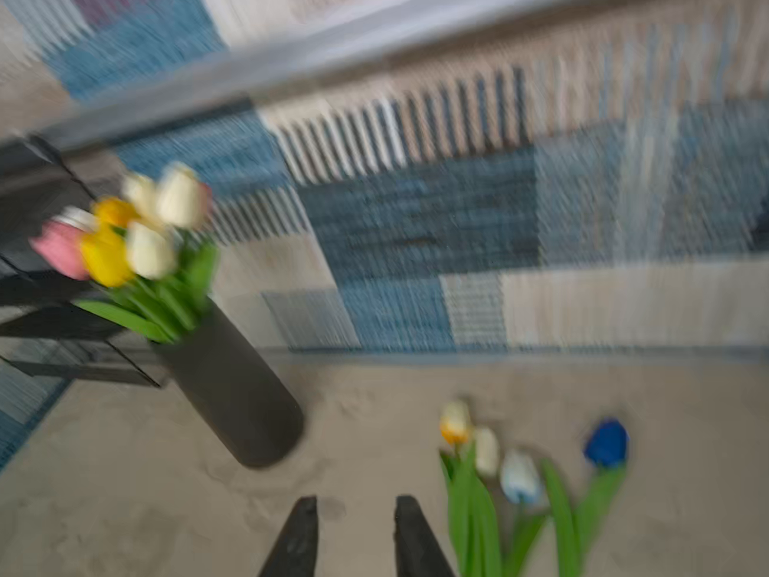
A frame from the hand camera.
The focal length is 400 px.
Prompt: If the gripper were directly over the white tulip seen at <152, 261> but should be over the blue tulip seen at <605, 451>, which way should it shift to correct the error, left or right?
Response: right

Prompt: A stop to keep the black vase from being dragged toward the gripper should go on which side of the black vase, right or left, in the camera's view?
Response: right

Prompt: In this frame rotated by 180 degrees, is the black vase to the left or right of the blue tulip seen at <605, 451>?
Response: right

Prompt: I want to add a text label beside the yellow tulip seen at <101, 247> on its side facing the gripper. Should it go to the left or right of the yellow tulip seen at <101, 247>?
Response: right

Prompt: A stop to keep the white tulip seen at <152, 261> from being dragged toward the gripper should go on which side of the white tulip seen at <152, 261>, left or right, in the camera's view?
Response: right

